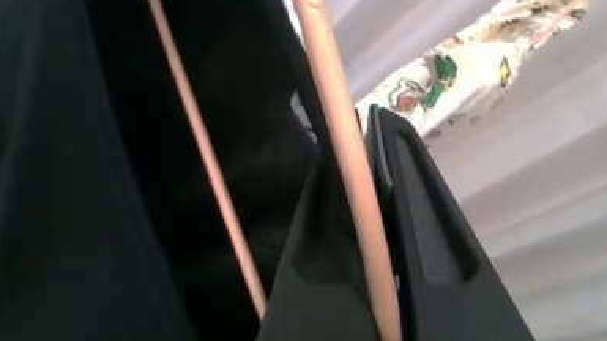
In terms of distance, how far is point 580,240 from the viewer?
103.5cm

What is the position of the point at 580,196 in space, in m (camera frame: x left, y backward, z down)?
(-0.566, -1.021, 0.053)

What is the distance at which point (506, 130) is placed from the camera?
3.753 ft

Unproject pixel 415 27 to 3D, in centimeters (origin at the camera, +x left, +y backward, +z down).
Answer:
(-29.2, -130.2, -37.3)

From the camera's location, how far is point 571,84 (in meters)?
1.012

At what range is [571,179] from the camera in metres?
1.034

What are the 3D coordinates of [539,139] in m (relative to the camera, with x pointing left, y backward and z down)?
(-0.513, -1.084, -0.067)

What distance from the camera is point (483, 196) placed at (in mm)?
1223

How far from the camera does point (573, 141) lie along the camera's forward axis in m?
1.025

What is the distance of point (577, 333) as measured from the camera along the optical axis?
1.085m

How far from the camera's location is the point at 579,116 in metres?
1.008

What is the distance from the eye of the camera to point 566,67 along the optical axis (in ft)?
3.325
